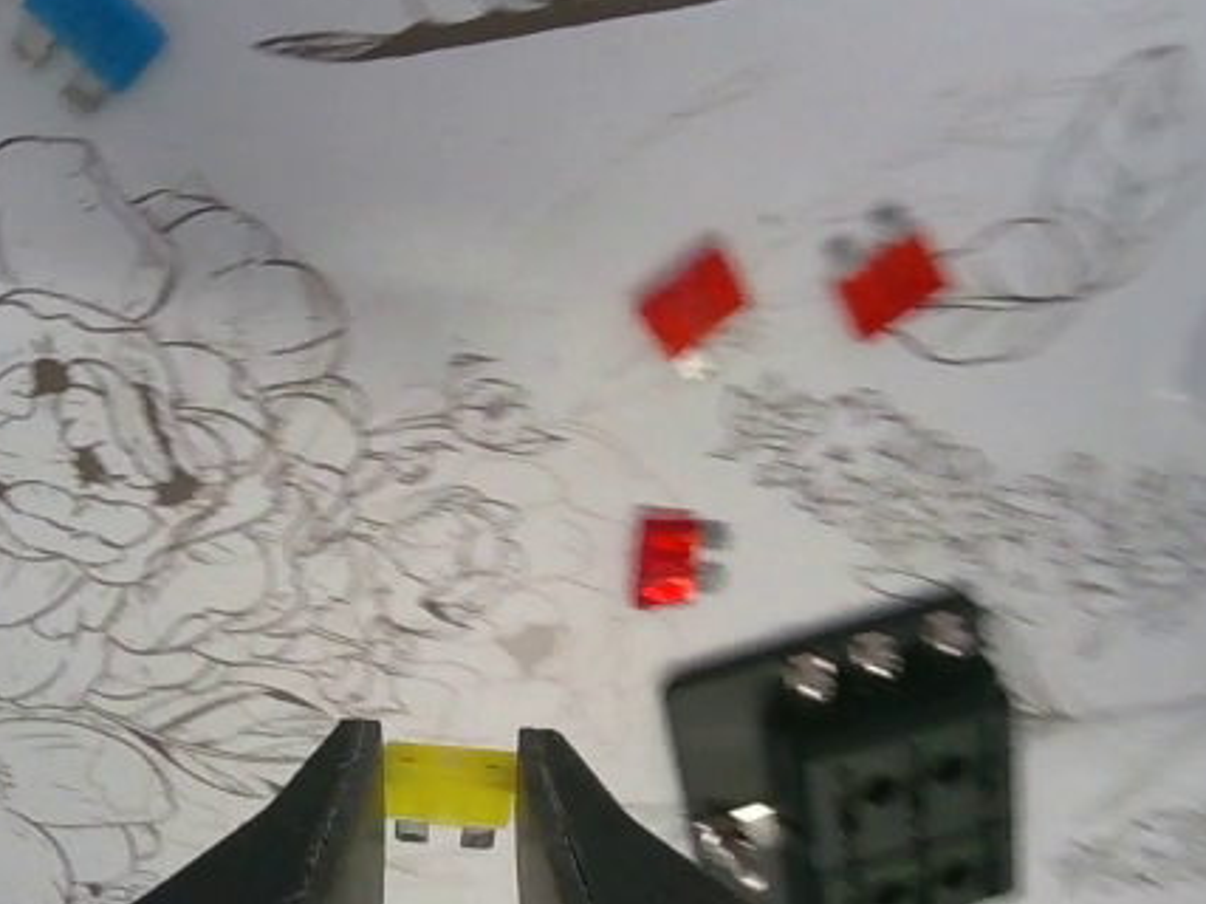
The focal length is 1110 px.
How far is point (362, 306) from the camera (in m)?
0.194
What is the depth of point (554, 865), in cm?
9.4
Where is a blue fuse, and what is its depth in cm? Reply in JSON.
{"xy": [77, 9], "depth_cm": 16.7}
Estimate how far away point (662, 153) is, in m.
0.189
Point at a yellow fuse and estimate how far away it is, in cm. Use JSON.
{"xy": [447, 786], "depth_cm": 15.6}
